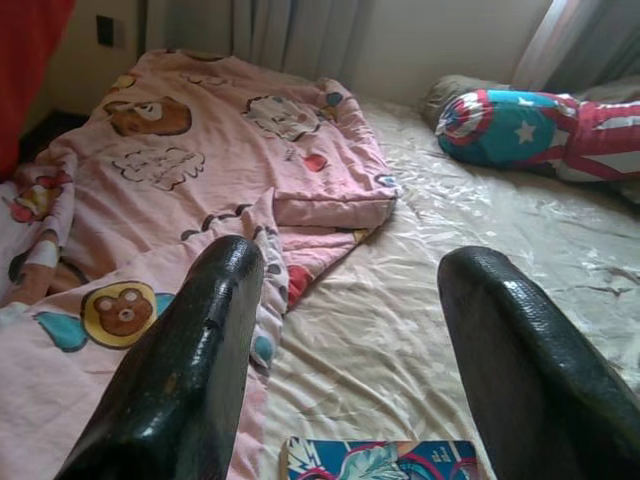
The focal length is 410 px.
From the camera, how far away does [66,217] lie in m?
0.52

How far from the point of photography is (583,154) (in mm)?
1202

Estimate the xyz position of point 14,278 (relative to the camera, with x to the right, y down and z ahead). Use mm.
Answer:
(-322, 43, 419)

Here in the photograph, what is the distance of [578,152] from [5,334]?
1400mm

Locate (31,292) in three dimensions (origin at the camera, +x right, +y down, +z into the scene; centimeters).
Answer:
(-29.2, 5.5, 40.2)

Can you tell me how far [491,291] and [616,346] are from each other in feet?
2.63

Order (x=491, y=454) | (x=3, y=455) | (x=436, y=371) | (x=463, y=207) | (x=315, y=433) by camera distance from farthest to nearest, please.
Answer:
(x=463, y=207), (x=436, y=371), (x=315, y=433), (x=3, y=455), (x=491, y=454)

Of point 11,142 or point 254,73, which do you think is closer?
point 11,142

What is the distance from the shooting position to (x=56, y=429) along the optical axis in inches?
11.06

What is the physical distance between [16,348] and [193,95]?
2.523ft

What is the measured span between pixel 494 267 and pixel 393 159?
3.354ft

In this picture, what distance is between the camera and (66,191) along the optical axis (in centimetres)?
55.5

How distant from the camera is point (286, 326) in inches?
20.37

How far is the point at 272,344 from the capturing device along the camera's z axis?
46.0 centimetres

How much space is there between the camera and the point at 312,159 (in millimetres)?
875

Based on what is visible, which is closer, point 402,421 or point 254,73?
point 402,421

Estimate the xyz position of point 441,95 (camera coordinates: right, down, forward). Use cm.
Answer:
(39.0, -46.6, 131.3)

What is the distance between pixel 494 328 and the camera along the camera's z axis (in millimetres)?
74

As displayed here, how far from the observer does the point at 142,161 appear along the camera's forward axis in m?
0.69

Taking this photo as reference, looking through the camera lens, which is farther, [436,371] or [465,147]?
[465,147]

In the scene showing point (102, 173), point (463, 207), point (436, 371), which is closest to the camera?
point (436, 371)

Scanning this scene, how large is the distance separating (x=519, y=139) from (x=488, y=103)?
0.14 m

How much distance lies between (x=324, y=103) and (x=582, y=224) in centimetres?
77.8
